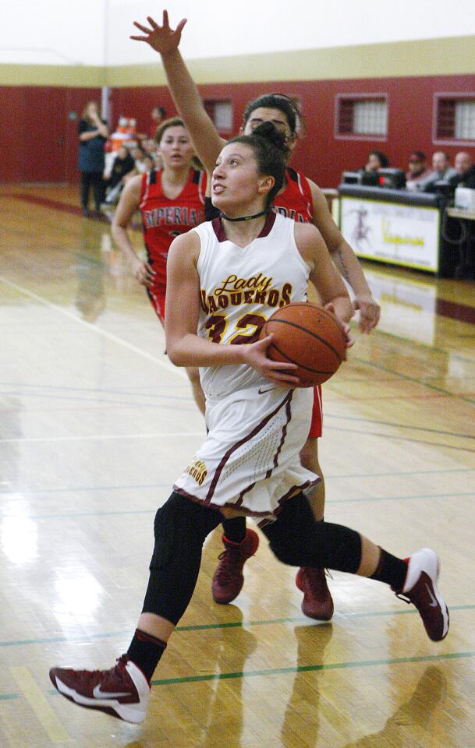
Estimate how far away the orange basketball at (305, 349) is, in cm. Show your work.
Opposite edges: (273, 313), (335, 373)
True span ≈ 22.3 cm
Apparent span = √((335 - 273)² + (373 - 313)²) = 86 px
Focal length ≈ 1090 px
Distance from the camera = focal length × true span / apparent span = 1090 × 22.3 / 86 = 282.6 cm
